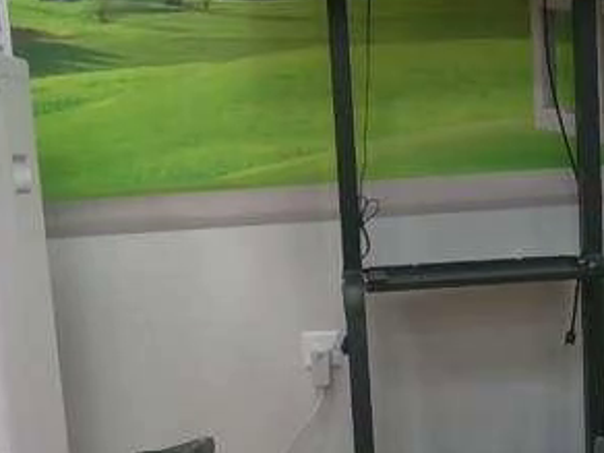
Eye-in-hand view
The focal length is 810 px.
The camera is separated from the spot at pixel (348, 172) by 170.9 centimeters.
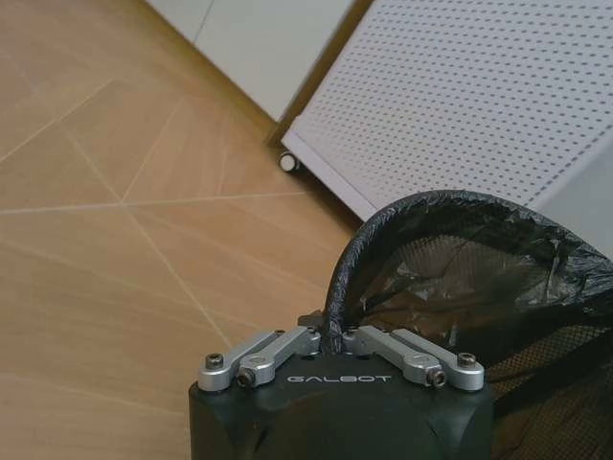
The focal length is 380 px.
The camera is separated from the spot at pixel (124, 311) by 41.7 centimeters.
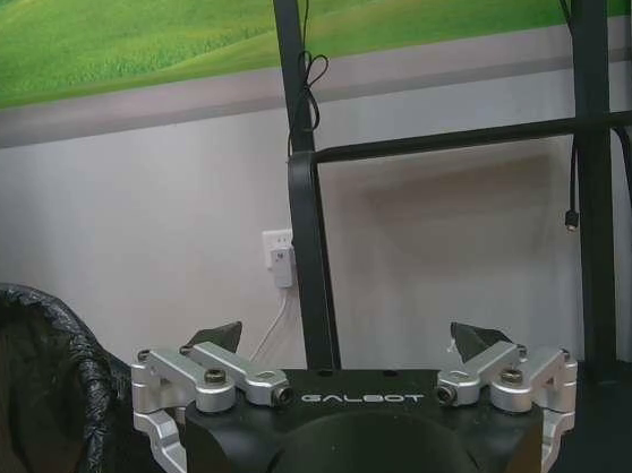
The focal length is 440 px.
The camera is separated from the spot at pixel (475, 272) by 94.5 centimeters.
